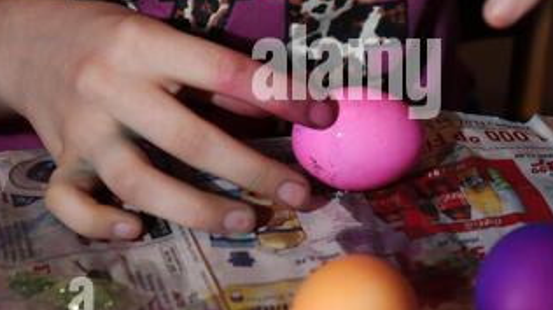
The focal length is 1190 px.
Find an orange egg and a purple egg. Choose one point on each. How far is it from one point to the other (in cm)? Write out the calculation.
Orange egg: pixel (354, 302), depth ≈ 40.9 cm
Purple egg: pixel (536, 282), depth ≈ 41.9 cm
Offset across the image ≈ 6.4 cm
Depth offset = 41.9 − 40.9 = 1.0 cm
Distance = √(offset across the image² + depth offset²) = √(6.4² + 1.0²) = 6.5 cm
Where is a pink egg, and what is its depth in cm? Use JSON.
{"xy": [361, 142], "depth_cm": 48.5}
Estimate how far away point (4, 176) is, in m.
0.496
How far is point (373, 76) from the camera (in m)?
0.598
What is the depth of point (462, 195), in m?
0.498
